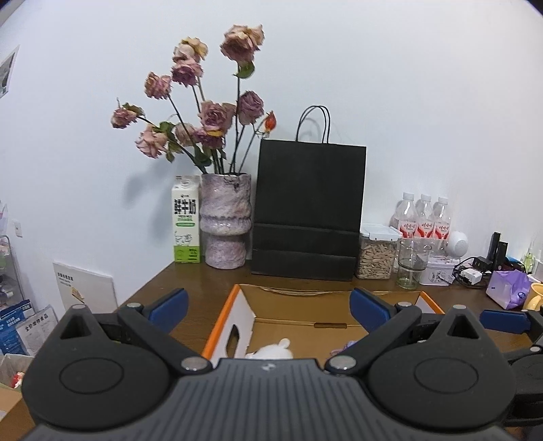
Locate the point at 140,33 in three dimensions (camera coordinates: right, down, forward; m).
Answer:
(-0.465, -0.701, 0.623)

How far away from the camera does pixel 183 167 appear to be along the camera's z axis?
721 mm

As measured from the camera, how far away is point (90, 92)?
2.274 ft

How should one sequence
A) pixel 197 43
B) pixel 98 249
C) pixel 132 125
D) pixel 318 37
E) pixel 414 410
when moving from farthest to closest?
pixel 98 249, pixel 132 125, pixel 318 37, pixel 197 43, pixel 414 410

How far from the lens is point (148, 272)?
820 mm

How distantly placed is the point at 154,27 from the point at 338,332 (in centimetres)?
104.7

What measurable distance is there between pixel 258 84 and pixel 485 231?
35.01 inches

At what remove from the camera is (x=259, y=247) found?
625mm

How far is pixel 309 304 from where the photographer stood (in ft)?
1.357

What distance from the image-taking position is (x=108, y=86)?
68.3 cm

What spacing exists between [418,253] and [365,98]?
451mm

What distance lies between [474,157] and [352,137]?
0.435 m

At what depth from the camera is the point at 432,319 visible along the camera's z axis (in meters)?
0.082

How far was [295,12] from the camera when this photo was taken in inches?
22.28

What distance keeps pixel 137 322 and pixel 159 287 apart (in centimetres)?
49.5

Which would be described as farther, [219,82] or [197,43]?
[219,82]

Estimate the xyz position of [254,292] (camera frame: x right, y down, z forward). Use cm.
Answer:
(-2.5, 11.0, 41.6)

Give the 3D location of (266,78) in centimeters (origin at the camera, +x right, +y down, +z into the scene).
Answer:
(-0.7, -42.4, 63.4)

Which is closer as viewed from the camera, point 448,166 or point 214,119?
point 214,119

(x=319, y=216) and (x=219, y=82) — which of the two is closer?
(x=319, y=216)

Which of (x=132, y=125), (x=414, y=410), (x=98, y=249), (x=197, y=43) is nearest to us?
(x=414, y=410)

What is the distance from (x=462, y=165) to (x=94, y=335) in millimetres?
892

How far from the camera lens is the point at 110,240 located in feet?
2.670
